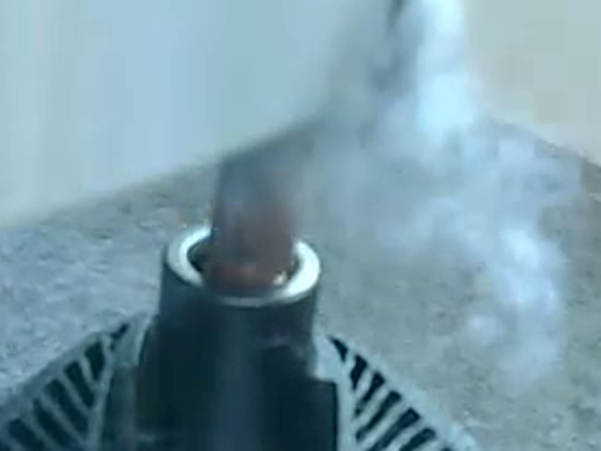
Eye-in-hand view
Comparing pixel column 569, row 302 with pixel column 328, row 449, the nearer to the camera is pixel column 328, row 449.
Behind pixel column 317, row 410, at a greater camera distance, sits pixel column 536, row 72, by 387 mm.
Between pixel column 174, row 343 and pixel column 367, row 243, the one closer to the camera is pixel column 174, row 343.
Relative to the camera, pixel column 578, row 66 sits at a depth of 485 mm.
